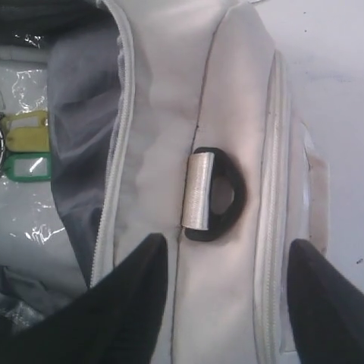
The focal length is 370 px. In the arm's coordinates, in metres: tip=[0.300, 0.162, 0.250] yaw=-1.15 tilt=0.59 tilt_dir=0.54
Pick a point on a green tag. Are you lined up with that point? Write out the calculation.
Green tag: at (30, 167)
Where the gripper would land: (234, 260)
Gap right in the image ≈ -0.175 m
Gap up in the image ≈ 0.071 m
Image right, in the arm's axes = (cos(yaw), sin(yaw)) = (cos(-1.15), sin(-1.15)) = (0.408, -0.913)
Image up, in the arm's axes = (-sin(yaw), cos(yaw)) = (0.913, 0.408)
Move = gap right × image right + gap up × image up = -0.175 × (0.408, -0.913) + 0.071 × (0.913, 0.408) = (-0.007, 0.189) m
Target = tip + move = (0.300, 0.162) + (-0.007, 0.189) = (0.293, 0.351) m
Length of the move = √((-0.007)² + 0.189²) = 0.189 m
Lined up (within 0.02 m)? 0.189 ≥ 0.02, so no
